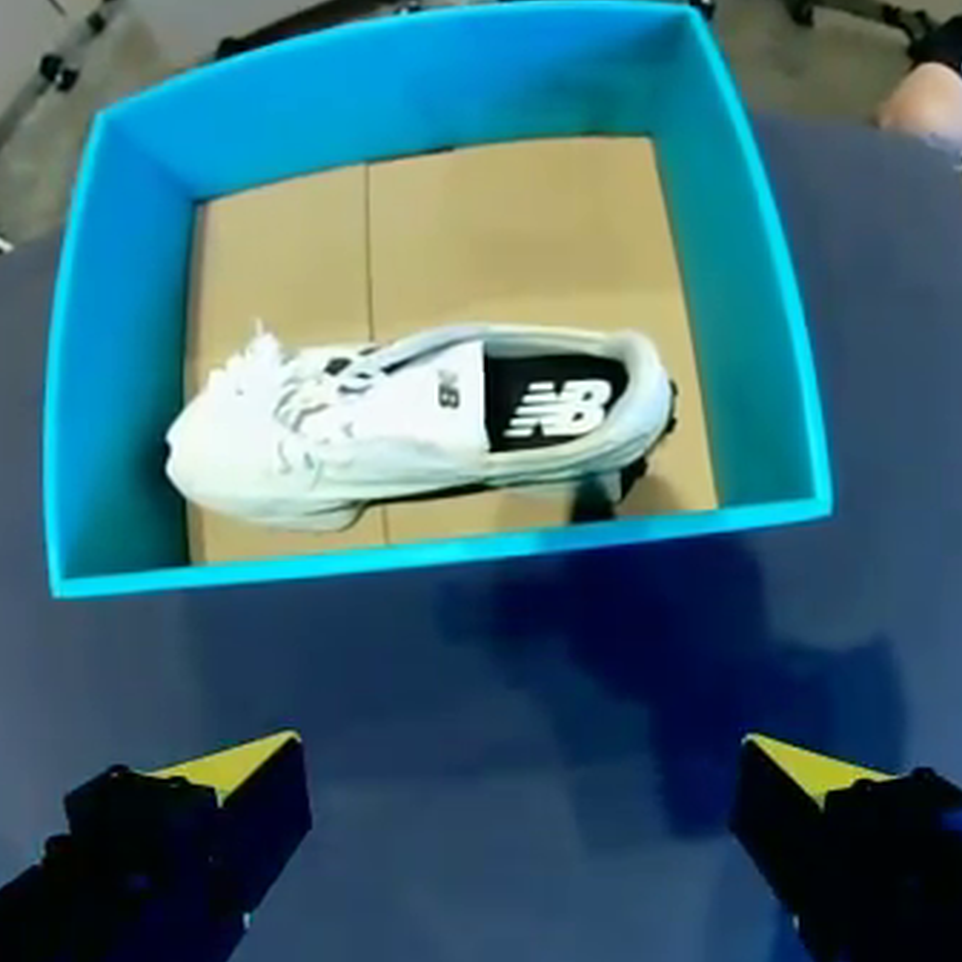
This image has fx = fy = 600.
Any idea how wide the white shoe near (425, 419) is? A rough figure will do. 79 millimetres.
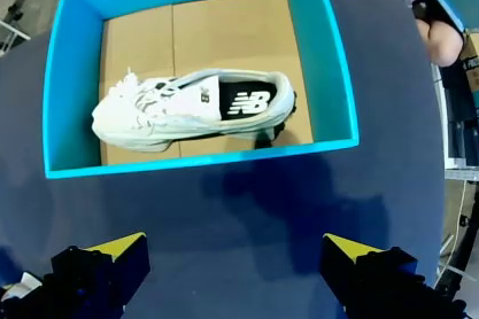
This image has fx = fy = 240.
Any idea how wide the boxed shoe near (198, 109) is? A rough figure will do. 79 millimetres.
